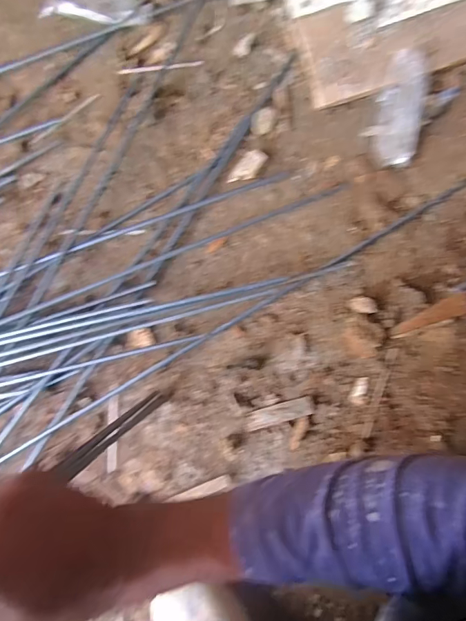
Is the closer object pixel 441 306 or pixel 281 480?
pixel 281 480

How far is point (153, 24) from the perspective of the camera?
501 mm

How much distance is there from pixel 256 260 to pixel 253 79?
233 millimetres

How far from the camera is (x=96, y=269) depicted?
0.52 metres

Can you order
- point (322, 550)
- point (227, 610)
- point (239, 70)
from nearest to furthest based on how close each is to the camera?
point (322, 550) < point (227, 610) < point (239, 70)

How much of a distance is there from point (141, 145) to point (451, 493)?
487 millimetres

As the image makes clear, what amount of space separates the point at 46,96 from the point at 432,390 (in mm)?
626

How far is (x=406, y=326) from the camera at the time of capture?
1.535ft

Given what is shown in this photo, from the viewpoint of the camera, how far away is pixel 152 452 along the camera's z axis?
0.51 meters

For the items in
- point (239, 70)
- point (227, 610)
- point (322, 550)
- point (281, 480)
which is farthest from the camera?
point (239, 70)

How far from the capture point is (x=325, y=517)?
0.771ft

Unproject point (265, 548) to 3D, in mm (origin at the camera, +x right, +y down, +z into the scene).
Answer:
(19, 141, 239)

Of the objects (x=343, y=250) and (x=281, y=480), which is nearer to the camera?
(x=281, y=480)

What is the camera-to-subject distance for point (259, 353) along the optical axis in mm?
495

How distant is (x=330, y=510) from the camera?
23.6 centimetres

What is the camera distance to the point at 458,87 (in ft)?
1.49

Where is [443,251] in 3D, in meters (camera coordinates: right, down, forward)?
(0.256, -0.072, 0.467)

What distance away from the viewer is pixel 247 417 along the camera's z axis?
495 millimetres

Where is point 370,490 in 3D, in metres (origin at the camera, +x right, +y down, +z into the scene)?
(0.082, 0.107, 0.236)

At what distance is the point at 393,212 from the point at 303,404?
26.4 cm

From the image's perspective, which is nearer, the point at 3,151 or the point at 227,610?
the point at 227,610

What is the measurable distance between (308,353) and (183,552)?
0.28 metres

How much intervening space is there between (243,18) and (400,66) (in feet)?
0.68
